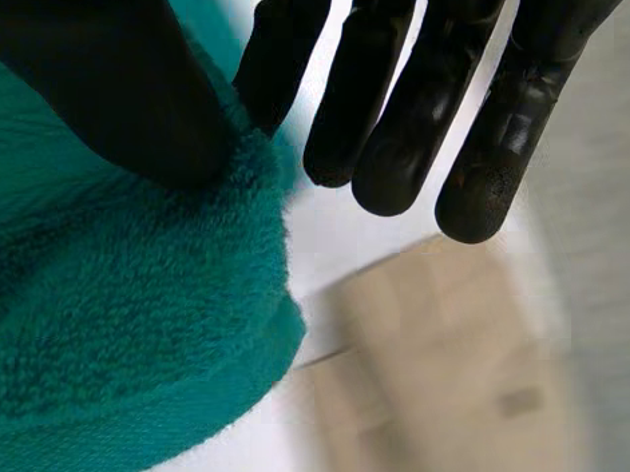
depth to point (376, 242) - 362 mm
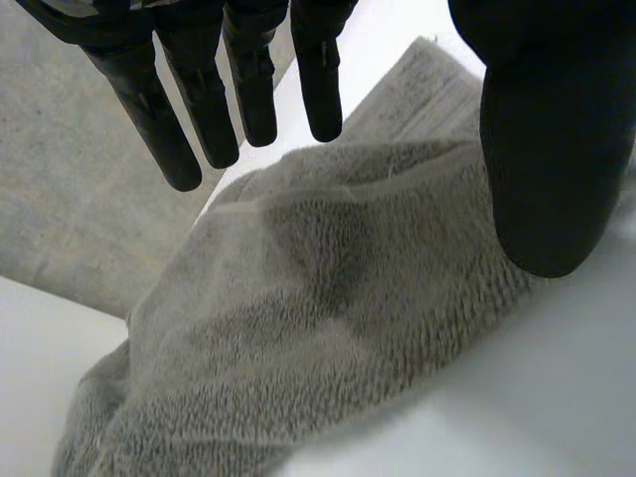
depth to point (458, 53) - 218 mm
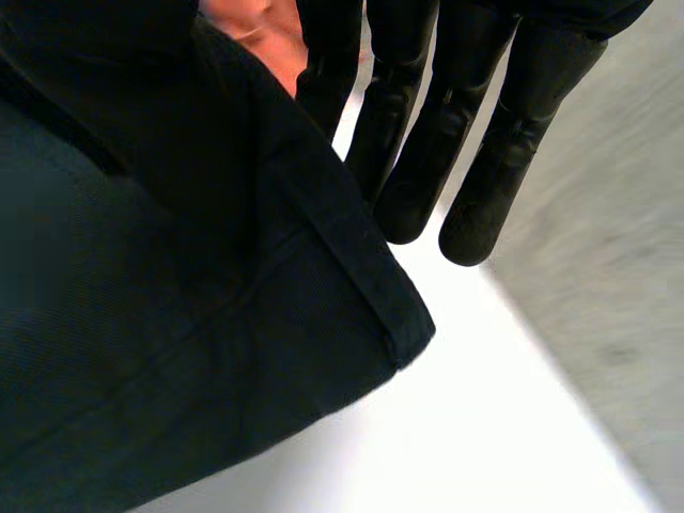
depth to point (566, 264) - 544 mm
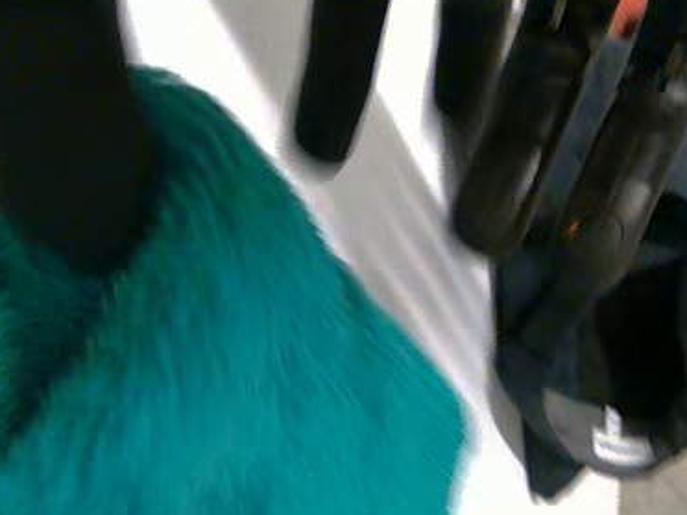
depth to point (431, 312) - 372 mm
